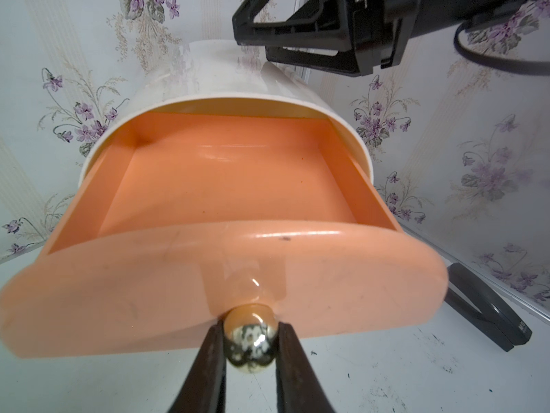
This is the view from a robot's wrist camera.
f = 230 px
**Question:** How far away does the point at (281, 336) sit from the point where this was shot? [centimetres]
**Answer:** roughly 8.6 centimetres

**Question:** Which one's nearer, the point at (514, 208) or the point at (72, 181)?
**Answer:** the point at (72, 181)

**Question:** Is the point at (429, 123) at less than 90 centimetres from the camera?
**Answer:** yes

